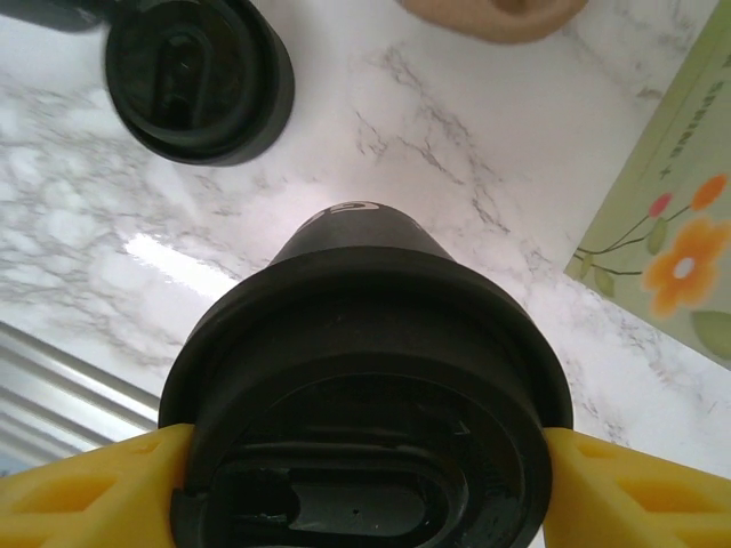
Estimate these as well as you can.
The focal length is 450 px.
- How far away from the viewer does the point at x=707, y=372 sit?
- 0.283 meters
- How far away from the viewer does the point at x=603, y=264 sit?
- 0.236 meters
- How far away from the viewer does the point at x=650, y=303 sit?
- 0.183 meters
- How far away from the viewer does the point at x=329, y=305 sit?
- 0.081 meters
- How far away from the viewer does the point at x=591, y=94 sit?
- 0.249 meters
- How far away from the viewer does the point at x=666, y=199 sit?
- 0.209 meters
